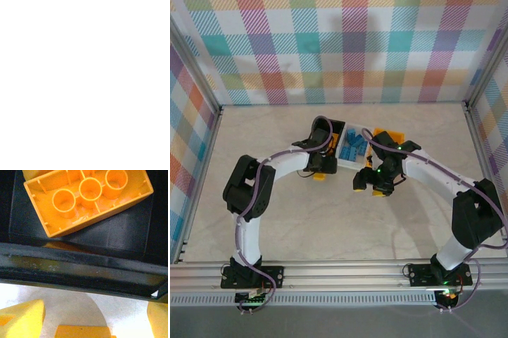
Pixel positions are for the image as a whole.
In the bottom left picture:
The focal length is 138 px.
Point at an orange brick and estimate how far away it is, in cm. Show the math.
Pixel: (82, 332)
Endpoints: (56, 331), (110, 331)
Size in pixels = 110 − 56 = 54 px
True size ≈ 3.9 cm
Depth = focal length × true size / size in pixels = 138 × 3.9 / 54 = 10.0 cm
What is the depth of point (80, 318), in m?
0.103
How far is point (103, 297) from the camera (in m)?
0.104
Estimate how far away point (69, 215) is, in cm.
7.9
